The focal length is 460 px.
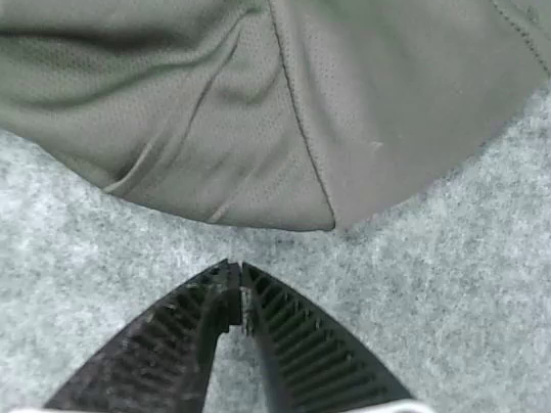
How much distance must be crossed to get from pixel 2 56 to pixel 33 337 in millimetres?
83

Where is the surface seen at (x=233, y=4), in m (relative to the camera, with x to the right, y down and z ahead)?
(-0.013, -0.063, 0.145)

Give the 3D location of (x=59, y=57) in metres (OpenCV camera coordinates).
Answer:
(-0.064, -0.044, 0.137)

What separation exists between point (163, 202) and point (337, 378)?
7.7cm

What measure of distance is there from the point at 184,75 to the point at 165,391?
9.4cm

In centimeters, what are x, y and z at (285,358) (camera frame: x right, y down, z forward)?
(0.2, 3.1, 9.6)

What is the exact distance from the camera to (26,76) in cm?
13.6

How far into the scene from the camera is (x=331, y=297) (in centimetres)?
14.8

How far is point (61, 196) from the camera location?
141 millimetres

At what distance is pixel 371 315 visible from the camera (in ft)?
0.487

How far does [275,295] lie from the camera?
0.124 m

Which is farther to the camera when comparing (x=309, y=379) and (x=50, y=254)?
(x=50, y=254)

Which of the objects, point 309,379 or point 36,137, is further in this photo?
point 36,137

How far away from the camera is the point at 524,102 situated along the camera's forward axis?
0.517ft

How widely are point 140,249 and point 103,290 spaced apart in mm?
16

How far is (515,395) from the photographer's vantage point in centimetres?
15.2

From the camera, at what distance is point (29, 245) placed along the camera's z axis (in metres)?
0.140

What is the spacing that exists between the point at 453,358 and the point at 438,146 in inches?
2.70

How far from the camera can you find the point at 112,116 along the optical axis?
13.6cm

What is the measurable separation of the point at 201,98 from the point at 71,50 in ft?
0.133

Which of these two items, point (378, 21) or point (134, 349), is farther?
point (378, 21)
